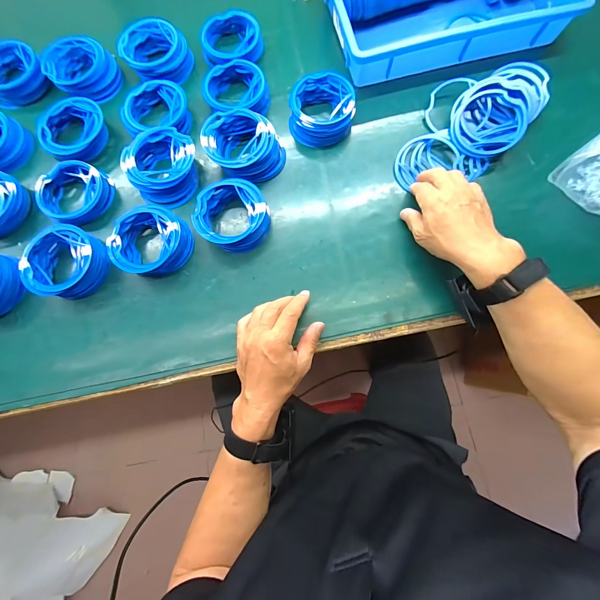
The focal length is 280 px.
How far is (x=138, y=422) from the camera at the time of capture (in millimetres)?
1214

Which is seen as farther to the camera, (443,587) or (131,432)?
(131,432)

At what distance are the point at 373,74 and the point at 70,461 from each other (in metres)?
1.555

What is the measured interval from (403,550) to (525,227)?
0.453m

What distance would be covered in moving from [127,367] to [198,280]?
0.152 meters

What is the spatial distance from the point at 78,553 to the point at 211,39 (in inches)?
58.50

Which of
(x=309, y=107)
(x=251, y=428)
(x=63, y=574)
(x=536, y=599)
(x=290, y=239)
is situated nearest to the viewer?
(x=536, y=599)

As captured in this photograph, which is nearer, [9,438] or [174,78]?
[174,78]

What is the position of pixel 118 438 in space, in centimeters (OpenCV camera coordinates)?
(-75.9, 58.0, 118.3)

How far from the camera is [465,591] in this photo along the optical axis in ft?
0.556

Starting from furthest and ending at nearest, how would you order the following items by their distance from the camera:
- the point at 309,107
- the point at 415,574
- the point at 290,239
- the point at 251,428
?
the point at 309,107 → the point at 290,239 → the point at 251,428 → the point at 415,574

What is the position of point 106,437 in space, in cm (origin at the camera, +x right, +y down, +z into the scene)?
(-80.0, 56.8, 117.0)

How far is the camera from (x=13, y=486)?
3.324 ft

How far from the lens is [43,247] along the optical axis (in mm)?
406

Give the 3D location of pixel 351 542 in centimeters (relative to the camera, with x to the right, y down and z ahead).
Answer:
(4.2, 19.9, 23.3)

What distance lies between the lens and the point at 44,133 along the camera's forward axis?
1.447ft

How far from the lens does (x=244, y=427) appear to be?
33.3cm

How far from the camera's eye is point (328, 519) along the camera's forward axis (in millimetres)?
271

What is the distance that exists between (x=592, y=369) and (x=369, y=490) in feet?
0.815

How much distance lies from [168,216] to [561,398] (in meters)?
0.524

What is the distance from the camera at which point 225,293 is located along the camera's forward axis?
0.408m

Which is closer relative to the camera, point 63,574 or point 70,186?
point 70,186

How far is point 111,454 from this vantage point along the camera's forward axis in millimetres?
1159
